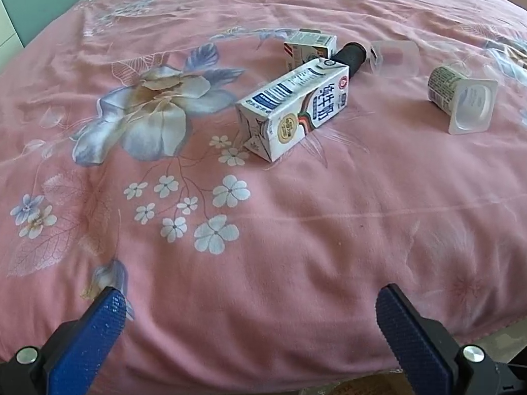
To move the black cylinder at column 351, row 55 toward the middle of the image, do I slide it left or right?
left
Which side, right or left, should the arm veer to deliberately nudge the black cylinder at column 351, row 55?
right
